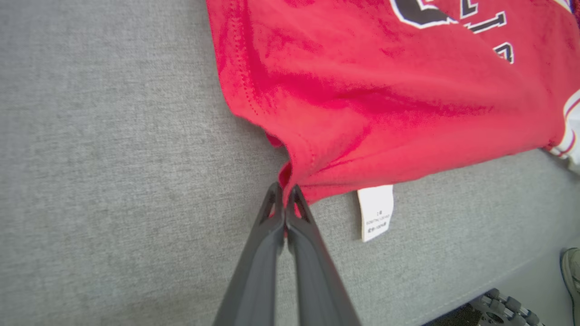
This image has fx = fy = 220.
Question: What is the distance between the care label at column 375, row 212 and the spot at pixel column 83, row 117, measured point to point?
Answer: roughly 7 inches

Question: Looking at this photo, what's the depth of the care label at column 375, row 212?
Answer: I'd say 5 inches.

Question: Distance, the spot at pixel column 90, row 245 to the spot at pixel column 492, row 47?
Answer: My estimate is 12 inches.

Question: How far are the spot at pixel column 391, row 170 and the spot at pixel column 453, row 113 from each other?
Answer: It comes to 3 inches.

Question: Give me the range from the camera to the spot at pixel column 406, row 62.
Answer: About 6 inches.

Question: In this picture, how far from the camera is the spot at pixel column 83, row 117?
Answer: Around 4 inches.

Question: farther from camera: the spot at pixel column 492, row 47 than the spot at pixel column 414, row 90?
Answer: yep

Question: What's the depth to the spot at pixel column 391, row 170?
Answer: The depth is 5 inches.

